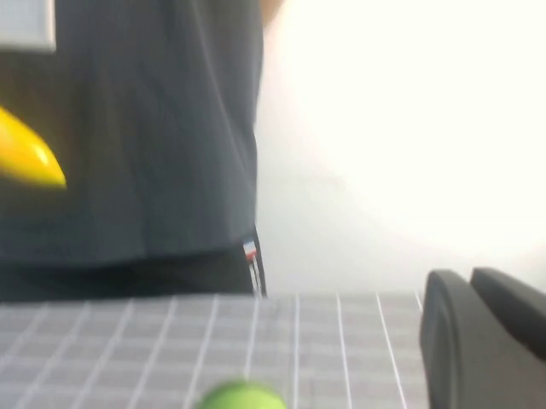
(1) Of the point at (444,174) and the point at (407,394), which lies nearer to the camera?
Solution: point at (407,394)
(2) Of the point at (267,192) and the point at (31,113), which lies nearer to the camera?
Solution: point at (31,113)
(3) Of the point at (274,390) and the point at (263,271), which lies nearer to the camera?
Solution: point at (274,390)
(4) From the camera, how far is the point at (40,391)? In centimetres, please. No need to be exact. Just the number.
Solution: 48
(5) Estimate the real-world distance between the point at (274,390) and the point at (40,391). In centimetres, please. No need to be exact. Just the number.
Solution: 21
